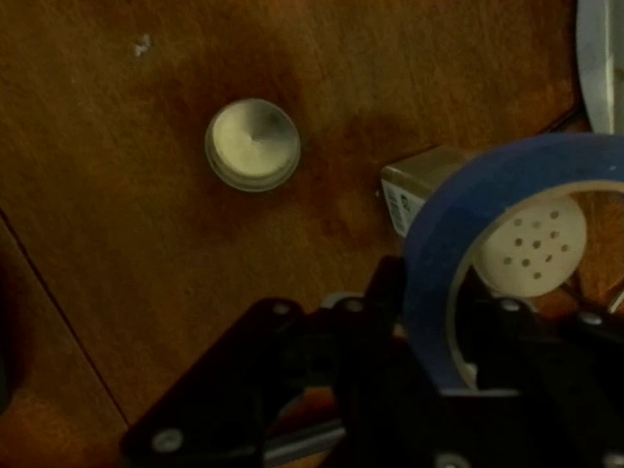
Input: Let me know how far beyond point [93, 36] point [85, 426] sits along the viewing direction. Give it in cm.
Output: Around 4.9 centimeters.
Input: Let me know how far beyond point [594, 390] point [149, 246] sits along the viewing direction. Give it in cm.
Output: Around 15.6 centimeters.
Input: Let me know how far beyond point [461, 204] point [34, 327] sits along the viewing direction. Give it in cm.
Output: Around 10.5 centimeters.
Input: Tell me the distance from the viewpoint to point [34, 90]. Give it in cm.
Output: Around 21.6 centimeters.
Input: Estimate, in the real 3D scene, the distance from point [93, 36] to point [594, 390]. Give it in cm.
Output: Around 22.7 centimeters.
